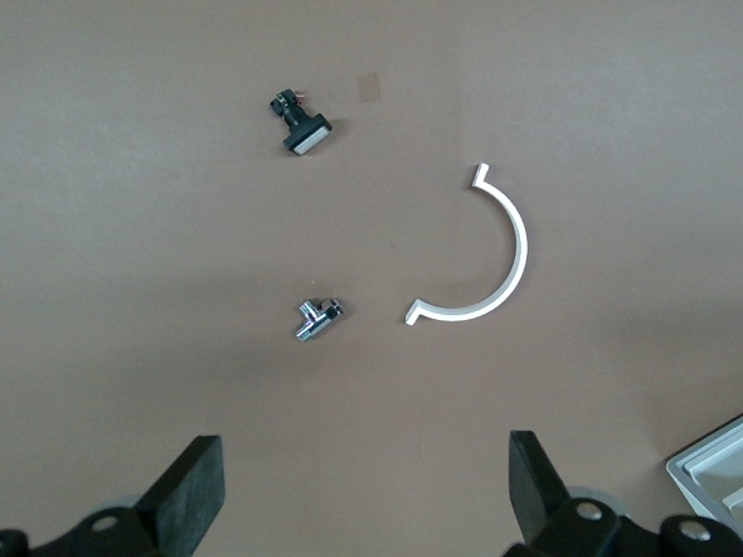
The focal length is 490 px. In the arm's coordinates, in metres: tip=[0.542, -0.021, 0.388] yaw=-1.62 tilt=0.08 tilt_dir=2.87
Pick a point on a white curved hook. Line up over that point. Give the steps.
White curved hook: pixel (422, 308)
Where the gripper would land: (396, 258)
Error right in the image ≈ 0.029 m
Error up in the image ≈ -0.055 m
Image right, in the arm's axes = (cos(yaw), sin(yaw)) = (cos(-1.62), sin(-1.62)) = (-0.049, -0.999)
Image up, in the arm's axes = (-sin(yaw), cos(yaw)) = (0.999, -0.049)
Move = error right × image right + error up × image up = 0.029 × (-0.049, -0.999) + (-0.055) × (0.999, -0.049) = (-0.056, -0.026) m
New position = tip + move = (0.542, -0.021) + (-0.056, -0.026) = (0.486, -0.047) m
Length of the move = √((-0.056)² + (-0.026)²) = 0.062 m
Lined up already (within 0.02 m)? 0.062 ≥ 0.02, so no
